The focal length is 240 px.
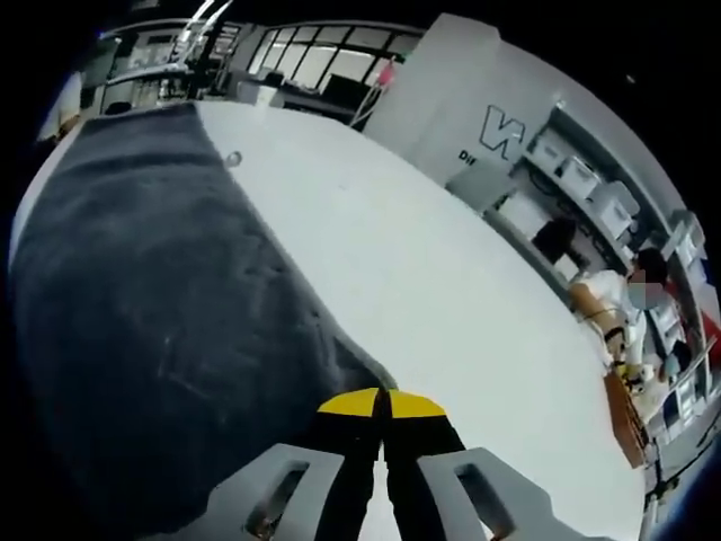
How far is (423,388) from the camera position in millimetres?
167

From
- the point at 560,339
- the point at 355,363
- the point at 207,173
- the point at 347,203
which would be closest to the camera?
the point at 355,363

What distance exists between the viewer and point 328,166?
40.9cm

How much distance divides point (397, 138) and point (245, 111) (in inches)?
88.56

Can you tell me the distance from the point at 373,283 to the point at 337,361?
98 mm

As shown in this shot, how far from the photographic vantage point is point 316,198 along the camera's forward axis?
29.1cm

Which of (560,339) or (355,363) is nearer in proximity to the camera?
(355,363)

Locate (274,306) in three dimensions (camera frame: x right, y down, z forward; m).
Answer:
(-0.066, 0.017, 0.152)

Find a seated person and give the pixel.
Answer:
(614, 304)

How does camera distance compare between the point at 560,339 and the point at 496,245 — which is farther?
the point at 496,245

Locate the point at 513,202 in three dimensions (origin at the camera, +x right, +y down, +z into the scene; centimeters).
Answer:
(120.8, -68.3, 173.5)

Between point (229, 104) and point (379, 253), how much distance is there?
78.7cm

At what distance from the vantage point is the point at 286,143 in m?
0.41

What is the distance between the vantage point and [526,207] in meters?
1.69

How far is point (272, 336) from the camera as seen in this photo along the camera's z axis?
13.6cm

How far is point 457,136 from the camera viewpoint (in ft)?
6.83

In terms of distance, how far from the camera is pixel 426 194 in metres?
0.59

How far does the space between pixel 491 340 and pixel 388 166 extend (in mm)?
561

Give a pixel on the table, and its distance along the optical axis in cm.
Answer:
(451, 282), 30.7 cm

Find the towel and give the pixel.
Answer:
(147, 316)
